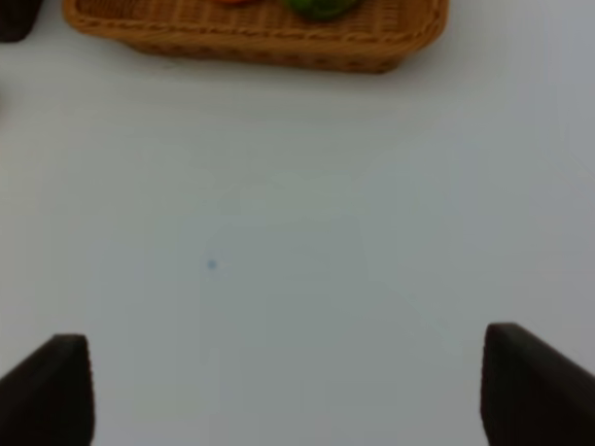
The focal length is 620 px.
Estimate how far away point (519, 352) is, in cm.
10.2
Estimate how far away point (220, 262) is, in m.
0.44
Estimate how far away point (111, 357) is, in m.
0.42
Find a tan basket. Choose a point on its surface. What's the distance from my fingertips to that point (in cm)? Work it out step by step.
Where the fingertips would meet: pixel (288, 363), depth ≈ 12.0 cm
Tan basket: pixel (256, 35), depth ≈ 44.9 cm
Ahead = object depth - fingertip depth = 44.9 - 12.0 = 32.9 cm
Right of the fingertips ≈ -1.0 cm
Down from the fingertips ≈ -15.2 cm
Straight-line distance = sqrt(ahead^2 + right^2 + down^2) = sqrt(32.9^2 + (-1.0)^2 + (-15.2)^2) = 36.3 cm
